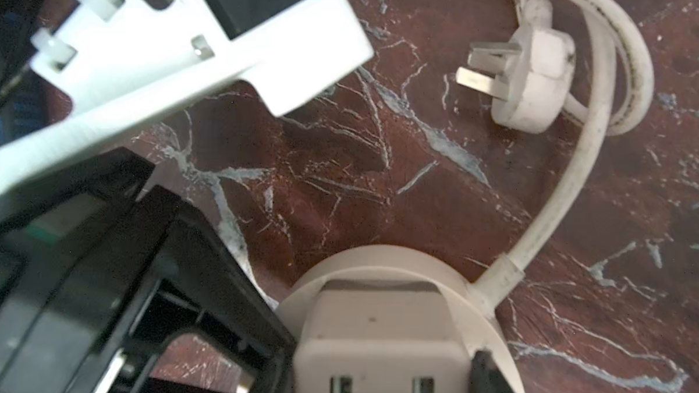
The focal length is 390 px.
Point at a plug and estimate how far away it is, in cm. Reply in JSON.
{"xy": [378, 329], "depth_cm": 9.1}
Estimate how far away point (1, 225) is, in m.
0.067
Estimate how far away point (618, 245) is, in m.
0.156
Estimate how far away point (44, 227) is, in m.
0.071
